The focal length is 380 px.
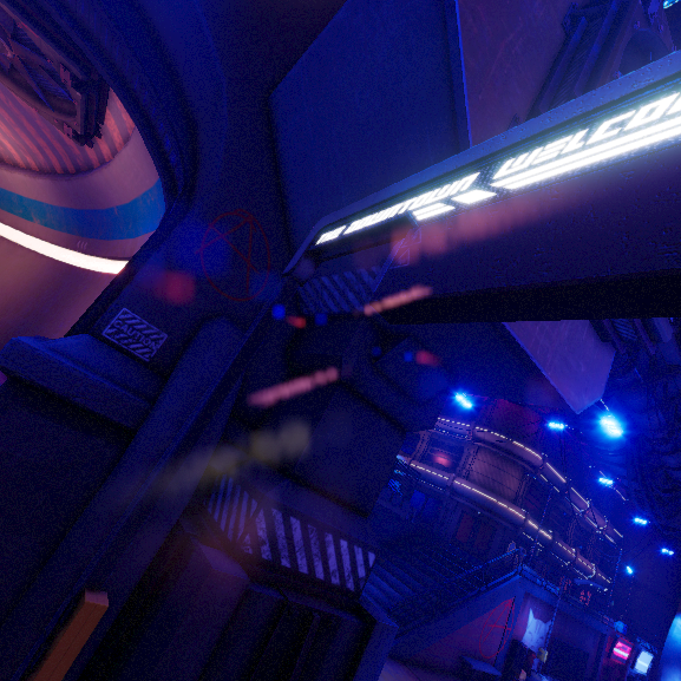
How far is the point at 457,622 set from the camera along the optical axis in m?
15.7

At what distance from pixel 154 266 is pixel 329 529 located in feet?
19.1

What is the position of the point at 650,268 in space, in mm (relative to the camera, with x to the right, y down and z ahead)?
(1189, -275, 1403)

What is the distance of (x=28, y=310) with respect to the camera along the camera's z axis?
2153 centimetres

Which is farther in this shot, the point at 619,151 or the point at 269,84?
the point at 269,84

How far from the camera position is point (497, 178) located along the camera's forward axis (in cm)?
267

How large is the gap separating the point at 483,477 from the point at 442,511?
4236mm

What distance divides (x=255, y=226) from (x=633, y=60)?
7.31 meters

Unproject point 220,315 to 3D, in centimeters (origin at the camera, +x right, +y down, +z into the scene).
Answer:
(-249, -51, 793)

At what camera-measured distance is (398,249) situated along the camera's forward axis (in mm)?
2984

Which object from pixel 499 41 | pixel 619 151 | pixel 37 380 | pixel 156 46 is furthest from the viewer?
pixel 156 46

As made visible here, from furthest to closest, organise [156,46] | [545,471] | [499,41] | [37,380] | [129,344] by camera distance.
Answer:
[545,471], [156,46], [129,344], [37,380], [499,41]

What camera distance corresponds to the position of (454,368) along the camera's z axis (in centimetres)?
724

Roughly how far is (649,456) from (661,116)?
17652 mm

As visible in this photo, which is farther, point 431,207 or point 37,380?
point 37,380

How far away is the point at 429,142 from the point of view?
511 cm

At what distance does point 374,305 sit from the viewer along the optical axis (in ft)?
9.15

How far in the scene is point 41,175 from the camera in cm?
2285

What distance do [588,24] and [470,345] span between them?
5.43 meters

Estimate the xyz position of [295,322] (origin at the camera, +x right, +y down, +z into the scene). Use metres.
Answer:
(-1.04, -0.42, 8.91)

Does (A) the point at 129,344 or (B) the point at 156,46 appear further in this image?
(B) the point at 156,46

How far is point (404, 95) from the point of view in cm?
530

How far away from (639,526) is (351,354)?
4827 centimetres
